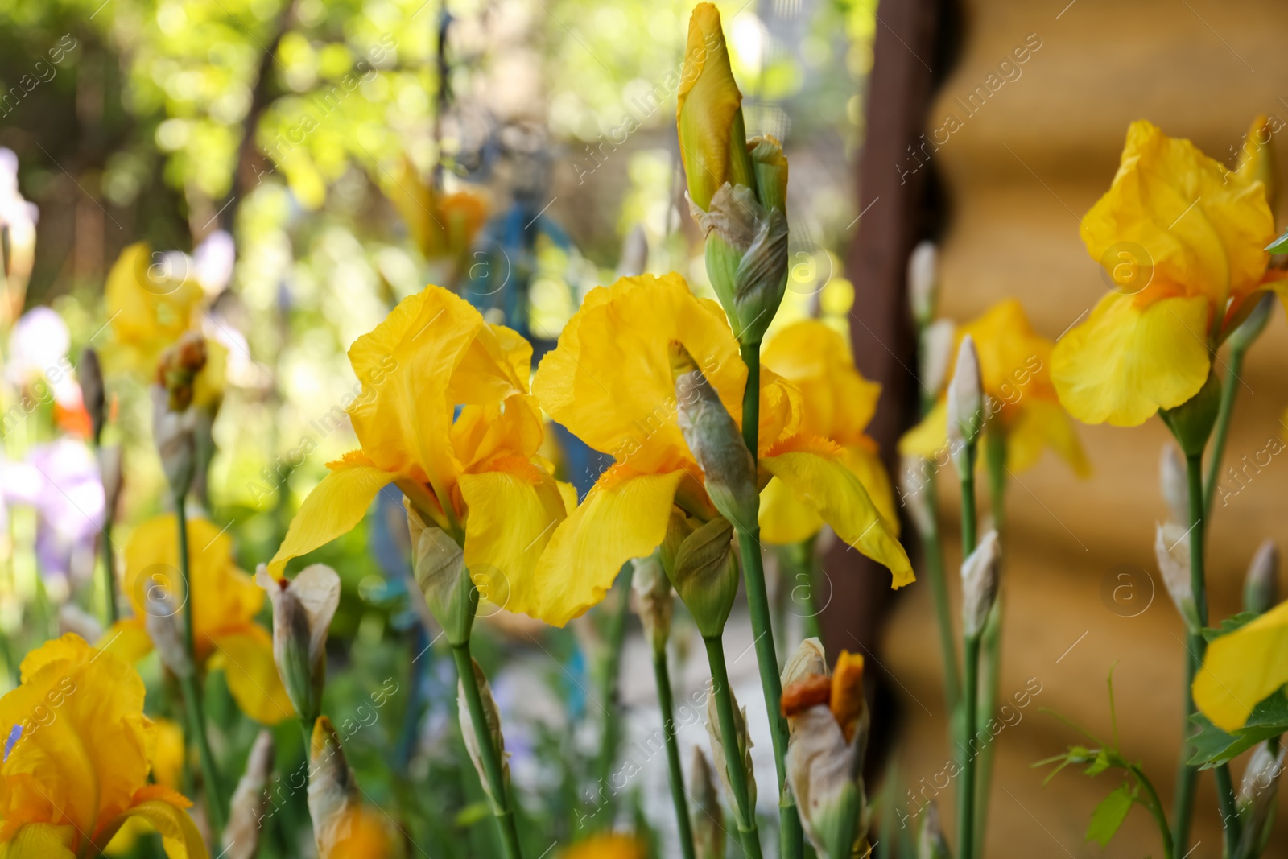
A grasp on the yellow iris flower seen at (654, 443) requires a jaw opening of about 106 millimeters.
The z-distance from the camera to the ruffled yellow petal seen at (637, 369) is 309 millimeters.
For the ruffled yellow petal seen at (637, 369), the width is 49 millimeters.
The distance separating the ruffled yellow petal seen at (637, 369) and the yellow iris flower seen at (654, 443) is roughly 20 millimeters.
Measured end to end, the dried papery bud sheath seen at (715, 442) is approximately 45 millimeters.
